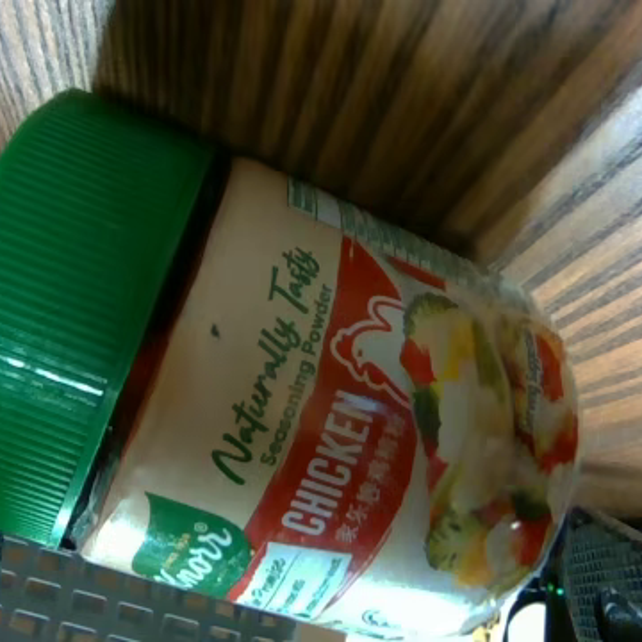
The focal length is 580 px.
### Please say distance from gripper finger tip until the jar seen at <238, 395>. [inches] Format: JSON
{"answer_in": 1.4}

